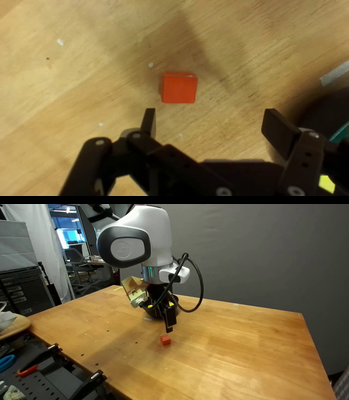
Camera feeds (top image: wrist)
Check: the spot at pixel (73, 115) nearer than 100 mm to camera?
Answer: no
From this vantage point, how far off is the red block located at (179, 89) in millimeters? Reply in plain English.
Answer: The range from the camera to the red block located at (179, 89) is 190 mm.
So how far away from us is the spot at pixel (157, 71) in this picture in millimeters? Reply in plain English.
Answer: The spot at pixel (157, 71) lies at roughly 198 mm from the camera.
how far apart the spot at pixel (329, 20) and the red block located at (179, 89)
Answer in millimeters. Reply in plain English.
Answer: The estimated distance from the red block located at (179, 89) to the spot at pixel (329, 20) is 165 mm.
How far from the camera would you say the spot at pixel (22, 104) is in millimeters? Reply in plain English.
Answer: The camera sees the spot at pixel (22, 104) at a depth of 195 mm.
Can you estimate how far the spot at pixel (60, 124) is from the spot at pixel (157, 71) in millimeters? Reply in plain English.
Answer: A string stretched from the spot at pixel (157, 71) to the spot at pixel (60, 124) would measure 115 mm.
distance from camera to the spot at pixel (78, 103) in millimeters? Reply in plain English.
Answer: The depth at the spot at pixel (78, 103) is 201 mm.
